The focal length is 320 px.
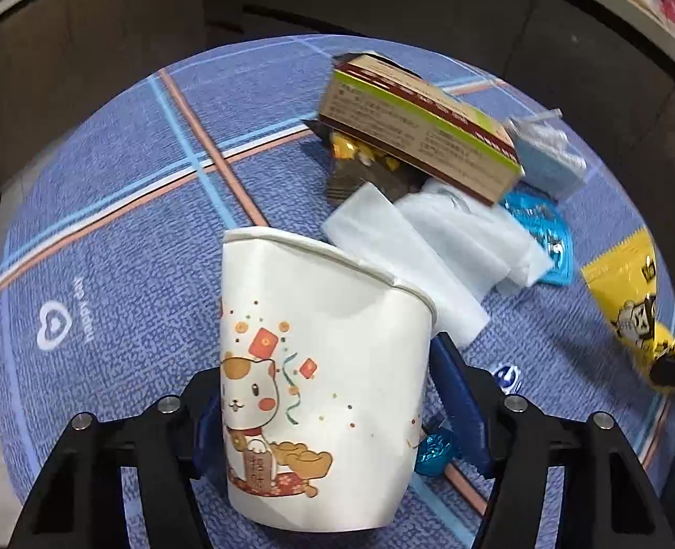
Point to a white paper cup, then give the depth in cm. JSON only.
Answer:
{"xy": [321, 381], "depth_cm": 8.1}

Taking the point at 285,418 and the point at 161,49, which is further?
the point at 161,49

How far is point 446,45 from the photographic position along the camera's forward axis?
589 mm

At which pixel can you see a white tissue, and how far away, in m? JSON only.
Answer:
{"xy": [435, 241], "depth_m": 0.148}

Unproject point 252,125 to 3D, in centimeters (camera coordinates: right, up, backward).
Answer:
(-6.1, 10.5, -20.7)

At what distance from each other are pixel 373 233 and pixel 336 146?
0.166ft

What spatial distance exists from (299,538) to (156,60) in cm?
167.4

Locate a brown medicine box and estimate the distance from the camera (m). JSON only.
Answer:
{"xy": [419, 134], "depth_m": 0.146}

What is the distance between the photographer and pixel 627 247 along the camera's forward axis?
4.31 inches

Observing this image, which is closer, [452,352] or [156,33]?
[452,352]

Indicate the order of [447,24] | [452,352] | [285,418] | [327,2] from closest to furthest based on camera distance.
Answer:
[285,418] → [452,352] → [447,24] → [327,2]

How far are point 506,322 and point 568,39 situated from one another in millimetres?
647

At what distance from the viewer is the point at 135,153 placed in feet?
0.604

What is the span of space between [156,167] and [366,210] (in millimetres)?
141

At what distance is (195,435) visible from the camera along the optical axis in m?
0.068

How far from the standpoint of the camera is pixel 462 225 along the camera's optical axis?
14.9 cm

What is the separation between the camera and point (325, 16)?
2.421ft

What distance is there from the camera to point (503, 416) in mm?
71

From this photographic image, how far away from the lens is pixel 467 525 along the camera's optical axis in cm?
9.8

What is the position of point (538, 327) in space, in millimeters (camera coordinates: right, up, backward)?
(108, -30, -149)

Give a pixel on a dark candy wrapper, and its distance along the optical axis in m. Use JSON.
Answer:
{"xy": [357, 166], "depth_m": 0.156}
